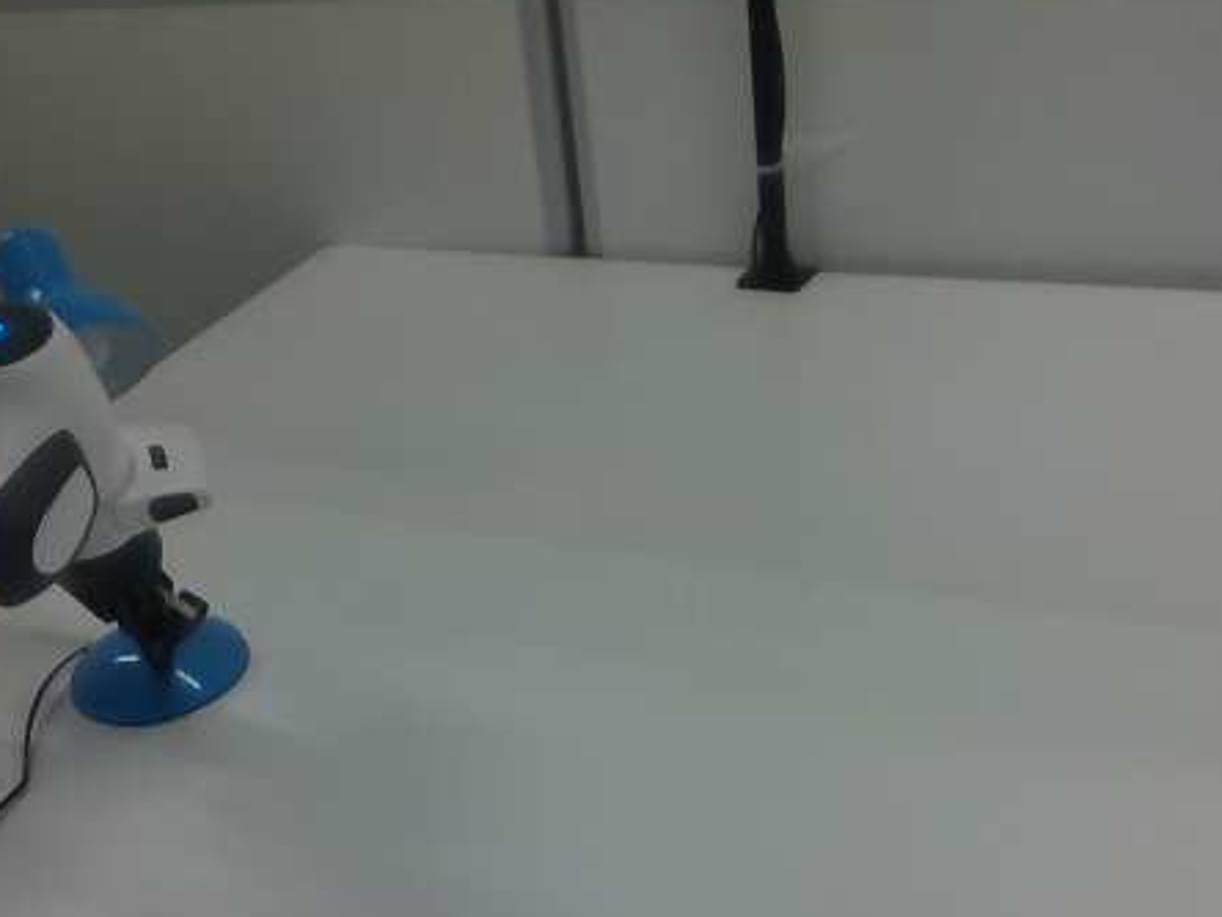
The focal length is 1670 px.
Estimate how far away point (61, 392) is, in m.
1.01
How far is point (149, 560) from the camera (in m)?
1.17
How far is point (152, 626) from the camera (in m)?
1.24
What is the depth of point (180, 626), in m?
1.20
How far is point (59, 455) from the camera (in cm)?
100.9
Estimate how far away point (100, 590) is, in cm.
116.3
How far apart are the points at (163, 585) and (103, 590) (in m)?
0.05
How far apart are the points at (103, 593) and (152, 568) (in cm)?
3.8
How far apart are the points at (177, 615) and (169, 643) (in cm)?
3.8
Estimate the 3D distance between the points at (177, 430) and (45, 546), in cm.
17.6
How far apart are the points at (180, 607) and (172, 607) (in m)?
0.006
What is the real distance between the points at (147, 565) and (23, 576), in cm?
17.8
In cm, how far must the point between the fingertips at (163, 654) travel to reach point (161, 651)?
2.3
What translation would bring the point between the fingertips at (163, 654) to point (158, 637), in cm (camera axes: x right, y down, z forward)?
0.6, -1.3, -4.4
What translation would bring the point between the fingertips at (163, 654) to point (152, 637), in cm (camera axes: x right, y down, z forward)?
0.3, -1.3, -5.1
